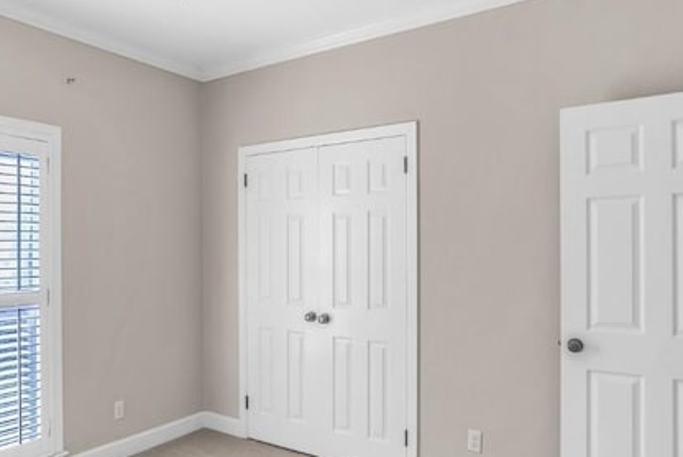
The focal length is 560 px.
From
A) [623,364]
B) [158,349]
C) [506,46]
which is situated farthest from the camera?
[158,349]

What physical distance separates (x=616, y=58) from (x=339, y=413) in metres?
2.50

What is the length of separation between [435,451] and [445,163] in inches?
64.6

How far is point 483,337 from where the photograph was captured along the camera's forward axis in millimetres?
3098

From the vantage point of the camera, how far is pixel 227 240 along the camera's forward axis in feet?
13.5

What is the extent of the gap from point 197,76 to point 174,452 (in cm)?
274

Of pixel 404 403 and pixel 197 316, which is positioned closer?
pixel 404 403

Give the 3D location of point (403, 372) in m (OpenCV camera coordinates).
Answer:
(0.36, 0.86, 3.33)

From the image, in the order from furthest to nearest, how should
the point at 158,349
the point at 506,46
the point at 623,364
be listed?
the point at 158,349
the point at 506,46
the point at 623,364

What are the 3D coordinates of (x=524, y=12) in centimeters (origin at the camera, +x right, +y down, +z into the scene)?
(94, -112, 306)

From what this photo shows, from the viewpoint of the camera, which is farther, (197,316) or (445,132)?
(197,316)

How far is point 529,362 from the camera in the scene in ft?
9.75

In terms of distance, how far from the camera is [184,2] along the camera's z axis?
3.10 meters

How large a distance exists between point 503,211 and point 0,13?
9.64ft

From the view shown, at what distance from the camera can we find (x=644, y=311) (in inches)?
102

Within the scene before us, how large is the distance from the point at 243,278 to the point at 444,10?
217 centimetres

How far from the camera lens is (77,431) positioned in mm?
3220

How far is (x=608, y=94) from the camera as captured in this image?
9.33ft

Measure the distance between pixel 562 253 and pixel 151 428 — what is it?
112 inches

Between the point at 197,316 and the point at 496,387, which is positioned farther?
the point at 197,316

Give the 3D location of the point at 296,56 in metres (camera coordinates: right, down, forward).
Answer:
(-0.32, -1.15, 3.80)

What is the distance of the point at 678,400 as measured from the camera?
2501mm

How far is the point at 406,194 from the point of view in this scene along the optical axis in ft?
11.0
